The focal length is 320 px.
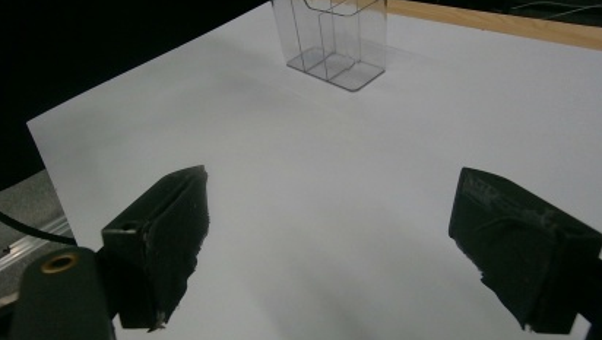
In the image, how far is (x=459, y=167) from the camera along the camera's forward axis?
0.260m

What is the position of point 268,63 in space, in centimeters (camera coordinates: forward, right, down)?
(44.6, -4.6, -15.0)

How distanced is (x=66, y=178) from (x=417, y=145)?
1.219 feet

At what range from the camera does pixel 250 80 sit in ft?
1.378

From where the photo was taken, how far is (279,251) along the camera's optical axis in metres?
0.237

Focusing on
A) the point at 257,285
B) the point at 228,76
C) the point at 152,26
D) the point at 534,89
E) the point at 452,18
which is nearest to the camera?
the point at 257,285

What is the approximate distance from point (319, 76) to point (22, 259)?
54.08 inches

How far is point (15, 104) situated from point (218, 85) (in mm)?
1001

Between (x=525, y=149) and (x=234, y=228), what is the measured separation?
247 mm

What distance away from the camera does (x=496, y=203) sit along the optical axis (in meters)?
0.074

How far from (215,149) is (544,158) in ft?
0.965

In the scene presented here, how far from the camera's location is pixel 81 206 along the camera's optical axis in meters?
0.313

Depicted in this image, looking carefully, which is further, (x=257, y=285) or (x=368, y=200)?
(x=368, y=200)

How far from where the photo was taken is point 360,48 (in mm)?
329

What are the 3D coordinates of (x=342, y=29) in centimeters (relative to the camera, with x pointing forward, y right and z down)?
(31.2, 4.1, -13.8)

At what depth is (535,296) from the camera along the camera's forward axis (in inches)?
2.56

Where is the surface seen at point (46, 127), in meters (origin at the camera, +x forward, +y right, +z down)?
(0.435, -0.355, -0.059)

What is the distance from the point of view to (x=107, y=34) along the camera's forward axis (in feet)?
3.245

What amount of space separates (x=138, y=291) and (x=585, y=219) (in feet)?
0.876

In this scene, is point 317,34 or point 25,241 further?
point 25,241

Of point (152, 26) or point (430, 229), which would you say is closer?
point (430, 229)

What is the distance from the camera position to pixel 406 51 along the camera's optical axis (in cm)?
40.0

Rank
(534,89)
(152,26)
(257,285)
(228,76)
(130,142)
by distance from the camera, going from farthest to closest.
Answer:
(152,26) → (228,76) → (130,142) → (534,89) → (257,285)
